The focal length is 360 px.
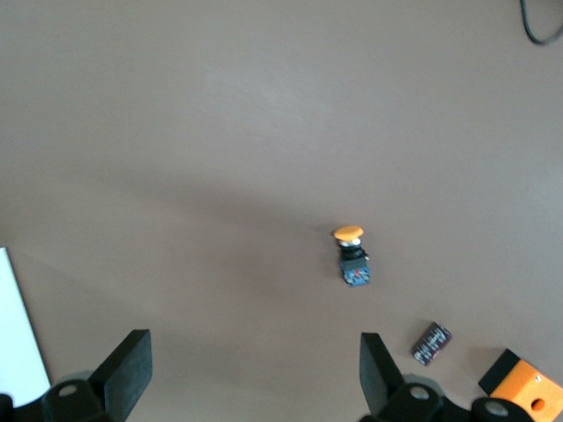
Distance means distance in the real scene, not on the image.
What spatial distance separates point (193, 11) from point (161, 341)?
1.511ft

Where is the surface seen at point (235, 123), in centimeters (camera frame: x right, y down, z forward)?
(-6.2, -11.7, 47.9)

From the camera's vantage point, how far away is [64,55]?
1.492ft

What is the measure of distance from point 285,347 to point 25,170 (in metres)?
0.443

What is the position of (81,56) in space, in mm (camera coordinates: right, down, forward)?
(-258, -199, 456)

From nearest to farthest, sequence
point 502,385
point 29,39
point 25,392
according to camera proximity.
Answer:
point 29,39
point 25,392
point 502,385

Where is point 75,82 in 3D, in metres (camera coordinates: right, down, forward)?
(-0.269, -0.167, 0.461)

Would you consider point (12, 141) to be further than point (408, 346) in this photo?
No

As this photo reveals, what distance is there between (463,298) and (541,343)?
15.6 cm

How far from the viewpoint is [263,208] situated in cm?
50.0

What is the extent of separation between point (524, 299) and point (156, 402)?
591 millimetres

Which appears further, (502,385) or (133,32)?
(502,385)

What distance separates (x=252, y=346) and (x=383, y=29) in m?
0.483

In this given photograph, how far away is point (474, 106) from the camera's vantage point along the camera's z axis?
1.595 ft

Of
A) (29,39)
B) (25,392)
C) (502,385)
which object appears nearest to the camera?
(29,39)

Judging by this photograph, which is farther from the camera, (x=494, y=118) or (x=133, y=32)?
(x=494, y=118)

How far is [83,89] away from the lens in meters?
0.463

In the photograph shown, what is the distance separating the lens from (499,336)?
21.77 inches

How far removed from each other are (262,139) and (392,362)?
0.397m

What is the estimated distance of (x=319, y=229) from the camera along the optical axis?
0.509m

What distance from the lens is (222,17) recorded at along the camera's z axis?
45.4 centimetres

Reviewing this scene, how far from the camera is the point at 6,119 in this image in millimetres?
466

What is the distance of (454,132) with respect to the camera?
1.613ft
